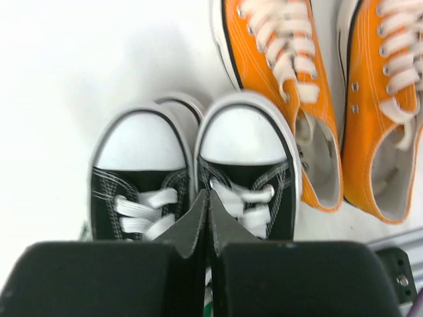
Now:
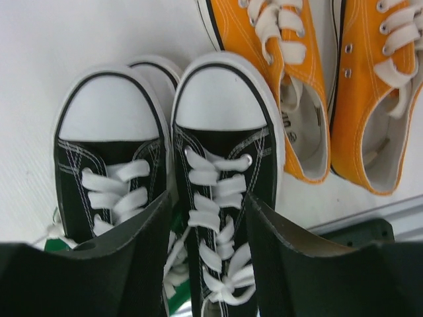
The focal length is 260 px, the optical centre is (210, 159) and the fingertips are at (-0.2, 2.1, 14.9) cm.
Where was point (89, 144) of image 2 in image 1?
[124, 173]
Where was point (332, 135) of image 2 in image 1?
[343, 165]
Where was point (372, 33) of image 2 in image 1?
[376, 74]
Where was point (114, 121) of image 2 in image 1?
[147, 153]
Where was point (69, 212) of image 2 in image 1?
[101, 236]
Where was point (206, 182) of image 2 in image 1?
[234, 214]
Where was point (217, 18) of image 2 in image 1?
[237, 60]
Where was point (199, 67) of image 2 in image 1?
[224, 106]
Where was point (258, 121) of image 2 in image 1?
[279, 155]
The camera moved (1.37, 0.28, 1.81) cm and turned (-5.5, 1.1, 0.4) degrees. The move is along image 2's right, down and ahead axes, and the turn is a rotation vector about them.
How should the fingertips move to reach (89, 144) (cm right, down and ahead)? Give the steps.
Match in image 1: (124, 173)
Lens distortion: small
With the camera's turn undone = (124, 173) rotated by (5.5, -1.1, -0.4) degrees = (118, 149)
Disparity in x = 118 - 89 = 29 px
Pixels from centre = 118 - 210 = -92 px
Depth = (focal length * move right - pixels from centre * move ahead) / disparity = (260 * 1.37 - (-92) * 1.81) / 29 = (356.2 - (-166.52)) / 29 = 522.72 / 29 = 18.0 cm
Right of the camera = (x - centre x) * depth / focal length = (89 - 210) * 18.0 / 260 = -8.4 cm
Down from the camera = (y - centre y) * depth / focal length = (144 - 159) * 18.0 / 260 = -1.0 cm
Offset = (right, down, depth) - fingertips = (-8.4, -1.0, 18.0) - (-0.2, 2.1, 14.9) = (-8.2, -3.1, 3.1) cm
Is that point where the fingertips would close? no
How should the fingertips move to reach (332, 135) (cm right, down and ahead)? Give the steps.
Match in image 1: (343, 165)
Lens distortion: small
With the camera's turn undone = (343, 165) rotated by (5.5, -1.1, -0.4) degrees = (337, 139)
Disparity in x = 337 - 332 = 5 px, too small to triangulate
Depth: about 23.0 cm
Right of the camera = (x - centre x) * depth / focal length = (332 - 210) * 23.0 / 260 = 10.8 cm
Down from the camera = (y - centre y) * depth / focal length = (135 - 159) * 23.0 / 260 = -2.1 cm
Offset = (right, down, depth) - fingertips = (10.8, -2.1, 23.0) - (-0.2, 2.1, 14.9) = (11.0, -4.2, 8.1) cm
Is that point where the fingertips would close? no
